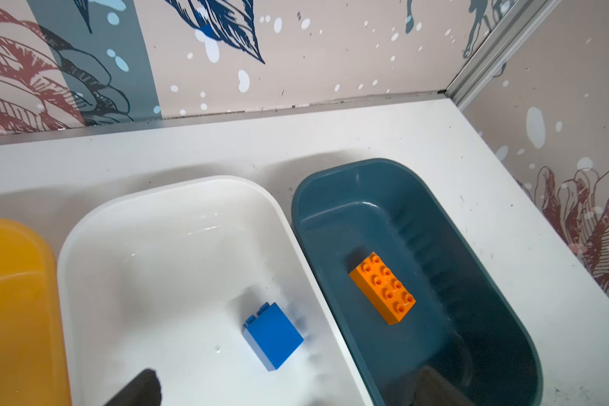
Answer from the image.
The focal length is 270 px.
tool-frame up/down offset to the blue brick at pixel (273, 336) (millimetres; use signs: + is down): +82
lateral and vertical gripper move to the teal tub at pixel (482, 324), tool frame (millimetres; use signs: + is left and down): [-198, +111]
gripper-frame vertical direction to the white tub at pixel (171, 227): down
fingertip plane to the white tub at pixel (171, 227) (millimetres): 160
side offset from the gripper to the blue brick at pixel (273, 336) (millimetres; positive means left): +8
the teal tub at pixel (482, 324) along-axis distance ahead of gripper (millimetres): 131
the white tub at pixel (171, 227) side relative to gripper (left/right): left
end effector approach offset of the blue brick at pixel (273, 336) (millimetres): 94
